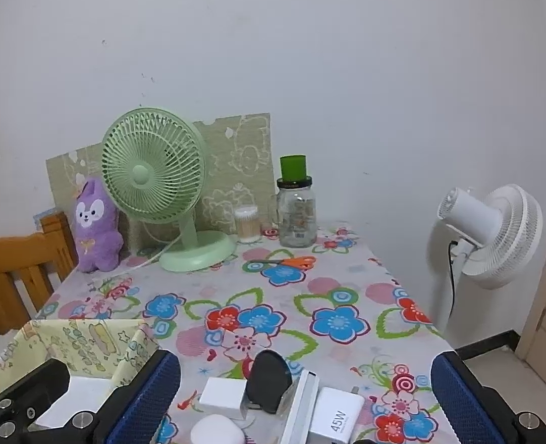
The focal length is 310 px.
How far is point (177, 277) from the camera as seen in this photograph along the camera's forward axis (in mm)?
594

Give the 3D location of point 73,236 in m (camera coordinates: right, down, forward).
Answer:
(-0.554, 0.020, 0.737)

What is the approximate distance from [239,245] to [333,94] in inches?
16.68

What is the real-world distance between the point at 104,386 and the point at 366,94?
31.04 inches

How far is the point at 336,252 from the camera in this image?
61.9cm

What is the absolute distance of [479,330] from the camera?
3.354 feet

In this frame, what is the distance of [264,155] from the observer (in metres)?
0.741

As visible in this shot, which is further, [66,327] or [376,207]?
[376,207]

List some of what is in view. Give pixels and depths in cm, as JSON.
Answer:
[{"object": "cream holder", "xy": [295, 430], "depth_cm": 20.6}, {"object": "white oval case", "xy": [217, 438], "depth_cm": 23.5}, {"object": "black round stand", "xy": [271, 382], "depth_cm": 29.3}, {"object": "white square charger", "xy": [222, 396], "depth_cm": 27.9}, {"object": "floral table", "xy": [338, 319], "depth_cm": 41.6}]

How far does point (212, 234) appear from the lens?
72.7 centimetres

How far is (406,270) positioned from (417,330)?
1.815 feet

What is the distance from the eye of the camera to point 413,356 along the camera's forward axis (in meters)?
0.325

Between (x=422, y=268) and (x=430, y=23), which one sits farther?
(x=422, y=268)

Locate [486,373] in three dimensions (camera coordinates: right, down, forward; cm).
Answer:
(92.2, 63.2, 99.3)

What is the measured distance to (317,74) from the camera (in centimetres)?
68.3

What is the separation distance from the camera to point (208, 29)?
2.036 feet

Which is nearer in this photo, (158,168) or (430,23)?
(158,168)

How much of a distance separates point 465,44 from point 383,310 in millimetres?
791
